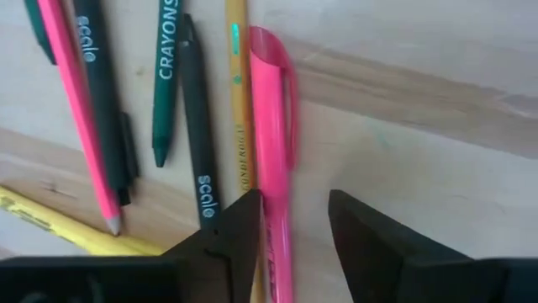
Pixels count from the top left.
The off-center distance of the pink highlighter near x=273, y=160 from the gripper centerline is 0.9 centimetres to the left.
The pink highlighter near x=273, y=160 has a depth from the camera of 10.7 centimetres.
